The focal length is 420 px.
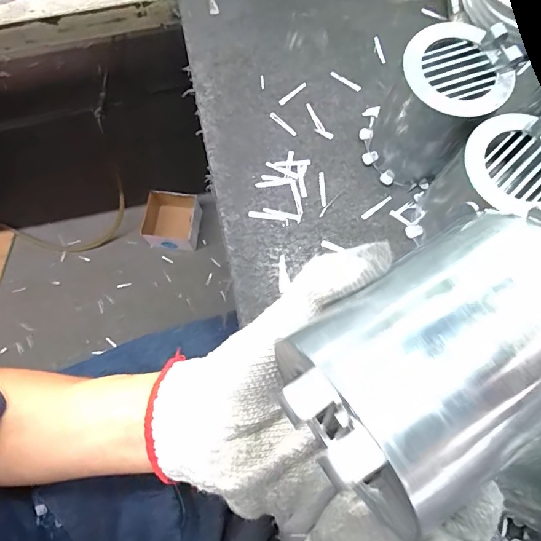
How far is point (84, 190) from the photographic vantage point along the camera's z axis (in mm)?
1404

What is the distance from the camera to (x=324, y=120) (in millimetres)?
450

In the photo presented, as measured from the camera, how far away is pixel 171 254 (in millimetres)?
1203

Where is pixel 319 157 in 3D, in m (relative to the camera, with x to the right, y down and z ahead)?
(0.051, -0.118, 0.437)

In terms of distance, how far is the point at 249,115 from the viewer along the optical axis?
44.9 centimetres

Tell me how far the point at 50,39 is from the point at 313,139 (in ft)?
1.144

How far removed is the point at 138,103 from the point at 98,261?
48.7 centimetres

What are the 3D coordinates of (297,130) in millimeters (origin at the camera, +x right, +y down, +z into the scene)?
(29, -149, 446)

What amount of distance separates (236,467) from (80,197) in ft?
4.585

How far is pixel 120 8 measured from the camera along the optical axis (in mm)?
495

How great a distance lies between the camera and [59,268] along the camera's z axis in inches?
48.03

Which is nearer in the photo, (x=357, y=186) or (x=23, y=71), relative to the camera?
(x=357, y=186)

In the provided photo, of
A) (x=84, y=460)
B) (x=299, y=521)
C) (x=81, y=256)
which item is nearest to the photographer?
(x=299, y=521)

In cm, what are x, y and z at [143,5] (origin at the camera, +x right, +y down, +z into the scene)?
(-14.9, -31.2, 49.5)

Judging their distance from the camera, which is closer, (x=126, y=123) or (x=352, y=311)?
(x=352, y=311)

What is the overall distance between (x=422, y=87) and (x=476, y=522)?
0.297 metres

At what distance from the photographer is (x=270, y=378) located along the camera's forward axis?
201mm

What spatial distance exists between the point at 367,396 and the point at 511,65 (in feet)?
1.010

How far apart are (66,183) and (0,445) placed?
1264 millimetres

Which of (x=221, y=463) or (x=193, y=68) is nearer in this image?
(x=221, y=463)

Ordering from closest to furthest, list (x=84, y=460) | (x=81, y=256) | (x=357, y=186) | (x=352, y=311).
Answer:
(x=352, y=311)
(x=84, y=460)
(x=357, y=186)
(x=81, y=256)

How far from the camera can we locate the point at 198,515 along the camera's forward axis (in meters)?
0.407

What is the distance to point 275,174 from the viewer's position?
0.431 metres
